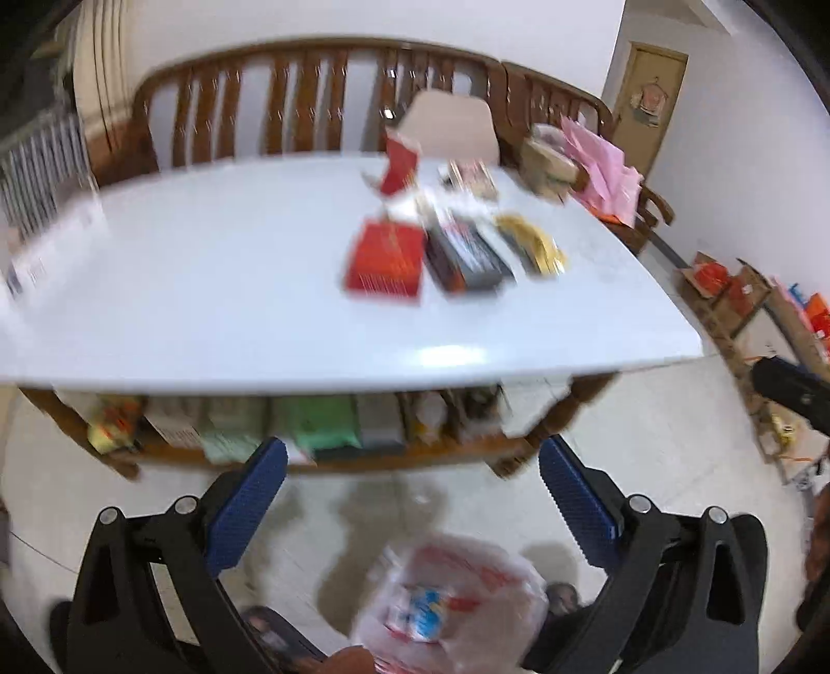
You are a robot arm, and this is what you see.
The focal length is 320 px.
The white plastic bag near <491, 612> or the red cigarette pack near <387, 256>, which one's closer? The red cigarette pack.
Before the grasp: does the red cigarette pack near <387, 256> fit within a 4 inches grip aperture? Yes.
